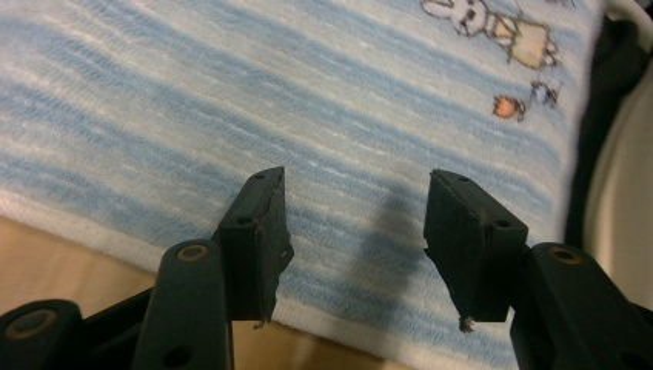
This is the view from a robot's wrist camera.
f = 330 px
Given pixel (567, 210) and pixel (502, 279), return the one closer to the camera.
Pixel (502, 279).
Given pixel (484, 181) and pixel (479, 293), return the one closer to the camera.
Pixel (479, 293).
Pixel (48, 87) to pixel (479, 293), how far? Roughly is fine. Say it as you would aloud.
Six inches.
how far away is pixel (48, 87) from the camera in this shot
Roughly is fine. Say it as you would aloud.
Five inches.
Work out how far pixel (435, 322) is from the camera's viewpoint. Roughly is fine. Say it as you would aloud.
Five inches.
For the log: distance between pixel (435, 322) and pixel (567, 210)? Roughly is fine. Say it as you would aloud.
Three inches.
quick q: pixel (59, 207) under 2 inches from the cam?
No.
